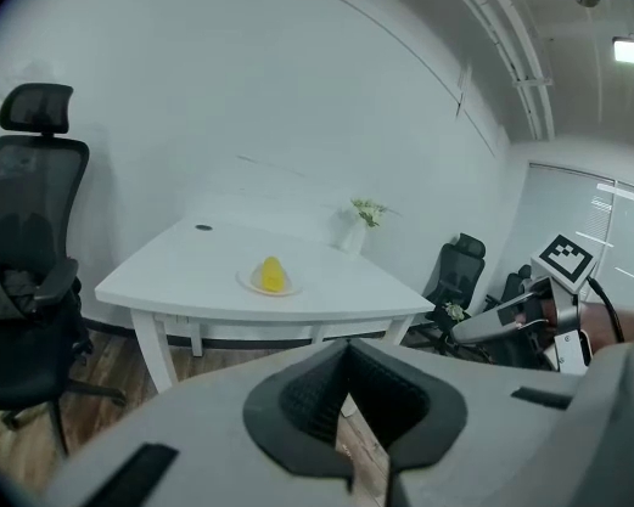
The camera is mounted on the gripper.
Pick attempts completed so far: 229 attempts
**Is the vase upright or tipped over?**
The vase is standing upright.

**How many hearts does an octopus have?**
Three hearts

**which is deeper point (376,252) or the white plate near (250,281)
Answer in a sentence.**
My answer is point (376,252).

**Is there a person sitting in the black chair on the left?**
No, nobody is sitting there.

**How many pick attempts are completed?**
229 attempts

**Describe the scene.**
A white table stands against a white wall, holding a yellow object on a plate and a white vase with flowers. Black office chairs stand on either side over a wood-look floor. A gripper is visible in the foreground, and another device with a square black-and-white marker is on the right.

